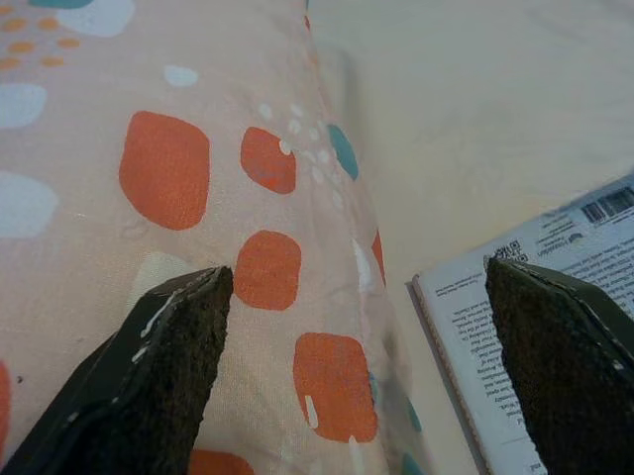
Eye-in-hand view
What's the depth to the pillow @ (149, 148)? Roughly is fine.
12cm

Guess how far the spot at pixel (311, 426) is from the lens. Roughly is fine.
11cm

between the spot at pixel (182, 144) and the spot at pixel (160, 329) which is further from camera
The spot at pixel (182, 144)

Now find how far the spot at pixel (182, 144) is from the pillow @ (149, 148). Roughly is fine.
1cm

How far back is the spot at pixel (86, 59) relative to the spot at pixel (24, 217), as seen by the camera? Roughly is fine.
3cm

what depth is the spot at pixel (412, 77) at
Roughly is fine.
42cm

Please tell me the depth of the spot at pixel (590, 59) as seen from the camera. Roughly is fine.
45cm

